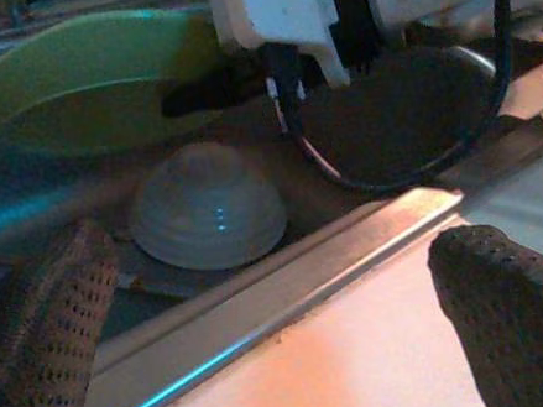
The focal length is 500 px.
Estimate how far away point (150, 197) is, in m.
0.47
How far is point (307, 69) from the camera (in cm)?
25.1
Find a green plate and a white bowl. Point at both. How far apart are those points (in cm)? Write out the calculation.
Green plate: pixel (81, 88), depth ≈ 25.6 cm
White bowl: pixel (207, 212), depth ≈ 45.5 cm
Difference in the image plane ≈ 8.7 cm
Depth difference = 45.5 - 25.6 = 19.9 cm
Distance = √(difference in the image plane² + depth difference²) = √(8.7² + 19.9²) = 21.7 cm
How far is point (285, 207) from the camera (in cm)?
50.1
